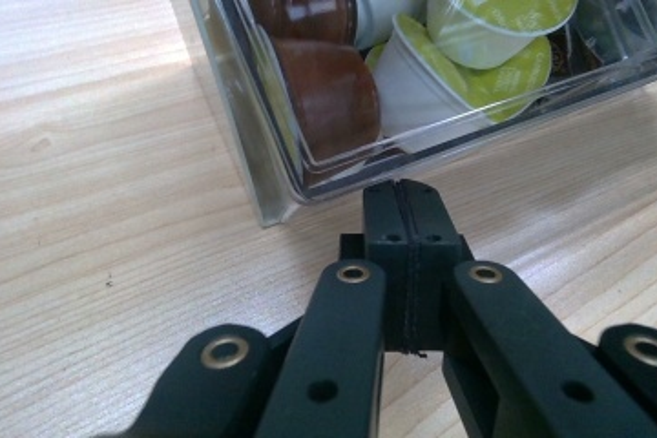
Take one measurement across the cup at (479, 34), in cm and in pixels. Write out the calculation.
Physical size ≈ 3.8 cm
Endpoints: (429, 34), (546, 34)
Apparent size = 546 - 429 = 117 px
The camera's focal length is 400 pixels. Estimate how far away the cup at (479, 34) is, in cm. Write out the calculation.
Distance from the camera = focal length * physical size / apparent size = 400 * 3.8 / 117 = 13.0 cm
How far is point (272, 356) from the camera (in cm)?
6.5
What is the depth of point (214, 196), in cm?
18.7
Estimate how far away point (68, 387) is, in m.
0.14
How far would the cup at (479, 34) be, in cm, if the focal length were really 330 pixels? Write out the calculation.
Distance from the camera = focal length * physical size / apparent size = 330 * 3.8 / 117 = 10.7 cm
